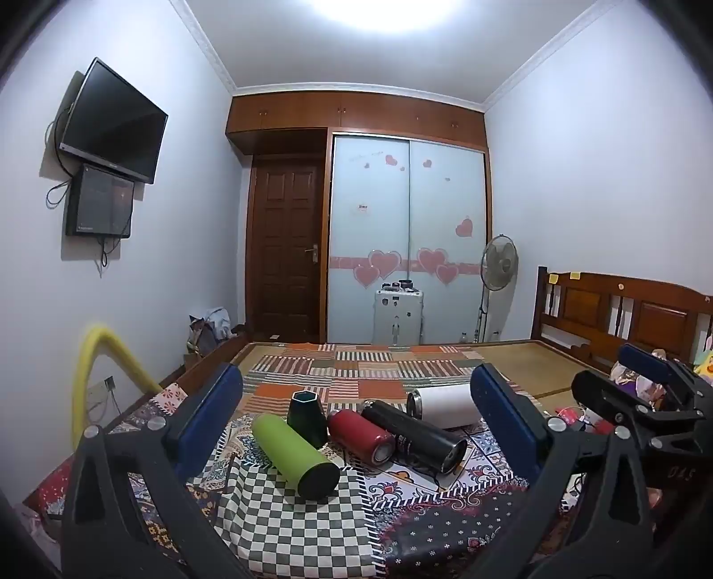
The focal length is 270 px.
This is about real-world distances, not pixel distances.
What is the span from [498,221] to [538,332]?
3.604 ft

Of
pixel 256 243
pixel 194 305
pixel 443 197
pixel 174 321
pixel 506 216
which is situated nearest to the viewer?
pixel 174 321

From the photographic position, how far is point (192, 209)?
5.772 ft

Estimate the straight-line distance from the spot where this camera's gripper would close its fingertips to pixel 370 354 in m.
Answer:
1.314

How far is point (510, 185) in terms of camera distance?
194.3 centimetres

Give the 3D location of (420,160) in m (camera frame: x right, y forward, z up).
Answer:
(0.576, 2.248, 1.145)

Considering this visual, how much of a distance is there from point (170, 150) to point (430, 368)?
6.580 ft

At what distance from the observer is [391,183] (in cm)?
227.2

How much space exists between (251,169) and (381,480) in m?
3.160

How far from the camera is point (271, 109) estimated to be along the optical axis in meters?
2.081

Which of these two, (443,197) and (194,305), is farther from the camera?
(443,197)

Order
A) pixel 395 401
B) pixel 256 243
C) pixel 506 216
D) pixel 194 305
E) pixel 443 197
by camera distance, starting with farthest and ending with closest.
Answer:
pixel 256 243 → pixel 443 197 → pixel 506 216 → pixel 194 305 → pixel 395 401

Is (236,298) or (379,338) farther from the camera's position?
(236,298)

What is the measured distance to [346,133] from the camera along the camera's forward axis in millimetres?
2166

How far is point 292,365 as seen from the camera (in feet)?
3.988

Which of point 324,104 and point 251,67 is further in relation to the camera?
point 324,104

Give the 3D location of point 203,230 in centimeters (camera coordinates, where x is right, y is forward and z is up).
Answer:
(-127.0, 199.2, 47.5)

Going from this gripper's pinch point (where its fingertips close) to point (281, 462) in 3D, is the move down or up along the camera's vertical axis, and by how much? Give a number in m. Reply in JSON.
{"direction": "down", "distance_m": 0.196}

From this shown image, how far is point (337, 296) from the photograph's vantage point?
235.5 cm

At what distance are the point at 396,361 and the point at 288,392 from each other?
572 millimetres

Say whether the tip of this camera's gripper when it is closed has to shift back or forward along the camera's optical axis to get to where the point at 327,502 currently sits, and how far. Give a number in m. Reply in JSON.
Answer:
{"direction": "forward", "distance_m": 0.142}

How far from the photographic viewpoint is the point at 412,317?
1980 mm

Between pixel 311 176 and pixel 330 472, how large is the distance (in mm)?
2918

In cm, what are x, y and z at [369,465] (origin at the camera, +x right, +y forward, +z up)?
(1.9, 35.8, -27.5)

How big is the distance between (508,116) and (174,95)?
259.1cm

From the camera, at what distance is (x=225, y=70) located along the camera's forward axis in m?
1.608

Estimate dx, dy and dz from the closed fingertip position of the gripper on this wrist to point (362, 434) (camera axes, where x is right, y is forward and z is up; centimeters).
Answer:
(0.8, 23.8, -18.5)
